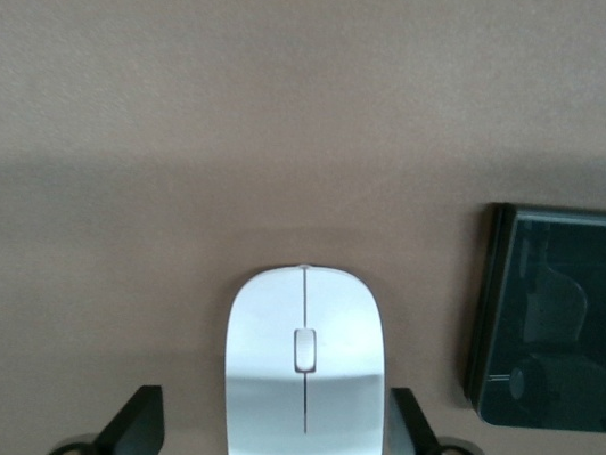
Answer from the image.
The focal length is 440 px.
**Question:** Is the white mouse near <302, 390> positioned to the left or right of the gripper in this frame?
**Answer:** Right.

**Question:** How far left or right of the fingertips is the phone near <567, 317>?
**Answer:** 0.103 m right.

**Question:** up or down, tool frame, gripper line to the white mouse near <302, 390>, how far
**Answer:** 0.016 m up.

**Question:** In the gripper's camera frame: up or down to point at the phone near <567, 317>?
**Answer:** Up.

